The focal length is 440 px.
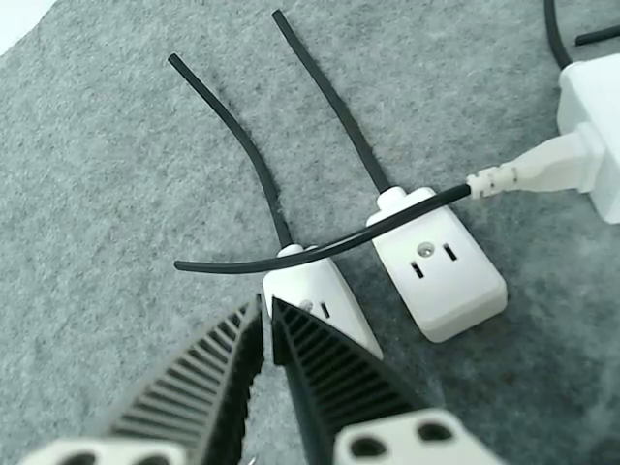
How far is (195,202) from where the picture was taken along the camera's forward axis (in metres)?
0.225

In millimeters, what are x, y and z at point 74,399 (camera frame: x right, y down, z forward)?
(-113, 80, 212)

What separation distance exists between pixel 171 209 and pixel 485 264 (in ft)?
0.522

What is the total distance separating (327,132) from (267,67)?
63 mm

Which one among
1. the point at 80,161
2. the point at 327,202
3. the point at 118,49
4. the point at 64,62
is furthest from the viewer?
the point at 64,62

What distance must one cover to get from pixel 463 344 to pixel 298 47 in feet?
0.542

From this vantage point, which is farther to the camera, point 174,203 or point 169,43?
point 169,43

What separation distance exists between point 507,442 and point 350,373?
7.9 centimetres

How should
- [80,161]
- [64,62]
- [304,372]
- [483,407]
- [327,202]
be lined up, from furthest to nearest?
1. [64,62]
2. [80,161]
3. [327,202]
4. [483,407]
5. [304,372]

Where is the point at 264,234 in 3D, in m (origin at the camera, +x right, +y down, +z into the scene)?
(-0.020, 0.000, 0.200)

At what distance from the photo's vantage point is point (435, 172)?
178 millimetres

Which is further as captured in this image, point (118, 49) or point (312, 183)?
point (118, 49)

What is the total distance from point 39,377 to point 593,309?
25.1cm

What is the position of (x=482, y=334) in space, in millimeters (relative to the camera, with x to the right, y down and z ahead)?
(60, 34, 150)

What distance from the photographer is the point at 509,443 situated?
0.136 metres

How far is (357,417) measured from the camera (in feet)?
0.258

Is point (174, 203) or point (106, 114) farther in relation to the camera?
point (106, 114)

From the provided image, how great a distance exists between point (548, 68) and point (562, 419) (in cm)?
13.0

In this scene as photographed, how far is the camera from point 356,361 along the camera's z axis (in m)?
0.094

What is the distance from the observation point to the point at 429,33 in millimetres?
204

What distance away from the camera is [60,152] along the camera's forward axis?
291 millimetres

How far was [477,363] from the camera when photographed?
14.7cm

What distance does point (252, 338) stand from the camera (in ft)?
0.358
